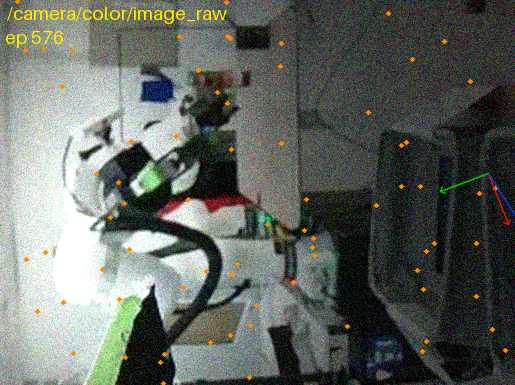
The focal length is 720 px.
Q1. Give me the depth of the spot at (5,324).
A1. ~18.1 feet.

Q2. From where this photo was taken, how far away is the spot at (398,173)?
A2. ~3.0 feet.

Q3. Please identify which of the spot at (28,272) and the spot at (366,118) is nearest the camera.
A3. The spot at (366,118).

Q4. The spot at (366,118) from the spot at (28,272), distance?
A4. ~13.3 feet.

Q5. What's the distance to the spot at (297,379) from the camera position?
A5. ~6.6 feet.

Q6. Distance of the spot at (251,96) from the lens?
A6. ~7.7 feet.

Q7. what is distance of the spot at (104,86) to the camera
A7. ~19.6 feet.

